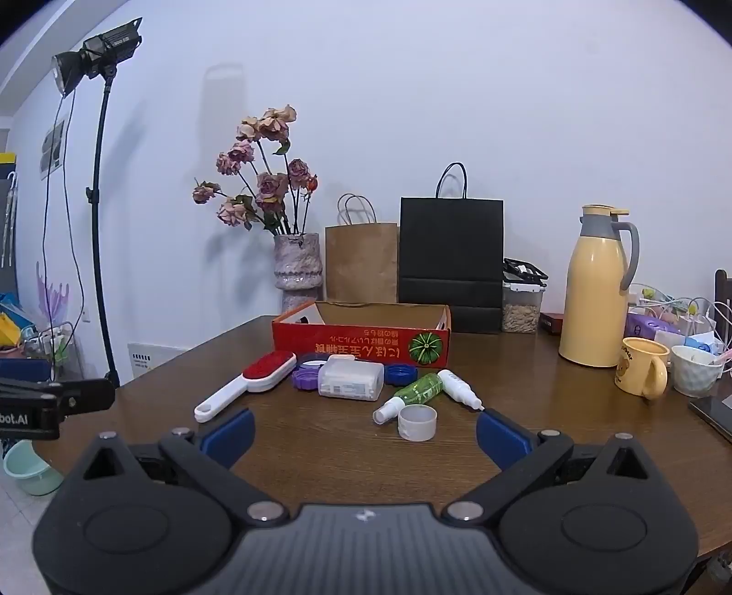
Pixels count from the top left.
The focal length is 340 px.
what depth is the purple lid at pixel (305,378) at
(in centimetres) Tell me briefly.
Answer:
Around 49.6 cm.
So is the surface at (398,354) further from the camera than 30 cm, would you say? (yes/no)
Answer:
Yes
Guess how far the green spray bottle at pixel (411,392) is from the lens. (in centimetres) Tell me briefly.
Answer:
43.7 cm from the camera.
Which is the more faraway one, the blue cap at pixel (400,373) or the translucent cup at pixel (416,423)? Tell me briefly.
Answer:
Farther: the blue cap
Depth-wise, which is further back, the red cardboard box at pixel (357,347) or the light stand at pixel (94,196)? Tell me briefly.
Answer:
That's the light stand.
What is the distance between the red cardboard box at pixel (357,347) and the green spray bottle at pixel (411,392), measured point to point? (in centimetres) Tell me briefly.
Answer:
Around 19.2 cm.
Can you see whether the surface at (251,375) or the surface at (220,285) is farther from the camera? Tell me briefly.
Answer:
Looks like the surface at (220,285).
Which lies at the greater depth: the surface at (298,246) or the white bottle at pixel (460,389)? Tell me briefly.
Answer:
Looks like the surface at (298,246).
